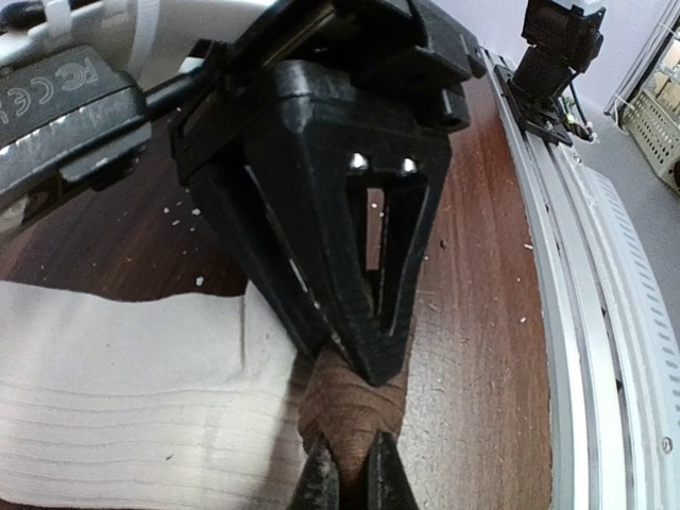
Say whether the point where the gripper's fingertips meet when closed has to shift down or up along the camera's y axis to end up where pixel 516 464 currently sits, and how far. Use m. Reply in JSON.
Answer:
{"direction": "down", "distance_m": 0.028}

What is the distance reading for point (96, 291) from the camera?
0.398 ft

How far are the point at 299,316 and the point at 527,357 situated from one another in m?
0.112

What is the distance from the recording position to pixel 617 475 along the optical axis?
0.388 ft

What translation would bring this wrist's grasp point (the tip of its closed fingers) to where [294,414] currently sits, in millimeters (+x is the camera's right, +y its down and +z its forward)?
(-18, -5, 11)

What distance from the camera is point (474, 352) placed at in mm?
147

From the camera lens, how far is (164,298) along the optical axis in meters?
0.128

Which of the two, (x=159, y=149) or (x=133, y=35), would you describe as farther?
(x=159, y=149)

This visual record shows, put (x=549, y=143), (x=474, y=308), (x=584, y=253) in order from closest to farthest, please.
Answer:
(x=474, y=308)
(x=584, y=253)
(x=549, y=143)

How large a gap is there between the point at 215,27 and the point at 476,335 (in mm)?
152

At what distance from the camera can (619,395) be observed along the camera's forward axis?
5.78 inches

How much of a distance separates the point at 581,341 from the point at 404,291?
0.433ft

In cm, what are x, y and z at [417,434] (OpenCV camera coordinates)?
(2.5, 6.2, 12.0)

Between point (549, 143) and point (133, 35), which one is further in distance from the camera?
point (549, 143)

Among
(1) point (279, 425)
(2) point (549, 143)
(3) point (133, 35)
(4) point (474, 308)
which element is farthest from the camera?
(2) point (549, 143)

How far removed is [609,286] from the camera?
197mm

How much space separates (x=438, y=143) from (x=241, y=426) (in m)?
0.102

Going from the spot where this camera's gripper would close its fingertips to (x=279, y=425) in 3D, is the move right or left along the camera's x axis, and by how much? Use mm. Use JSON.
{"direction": "left", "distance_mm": 22}

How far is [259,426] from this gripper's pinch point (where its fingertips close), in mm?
28

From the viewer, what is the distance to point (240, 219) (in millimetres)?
100

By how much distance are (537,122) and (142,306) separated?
37.2 centimetres

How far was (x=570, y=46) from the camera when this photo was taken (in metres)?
0.273

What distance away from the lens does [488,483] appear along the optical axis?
112 mm

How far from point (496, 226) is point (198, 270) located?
0.167 metres

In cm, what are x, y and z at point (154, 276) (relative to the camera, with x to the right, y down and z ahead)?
(-8.1, 0.5, 13.3)

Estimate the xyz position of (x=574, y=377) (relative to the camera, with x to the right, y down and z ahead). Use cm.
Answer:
(11.2, 5.6, 14.9)

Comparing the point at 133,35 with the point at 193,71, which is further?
the point at 193,71
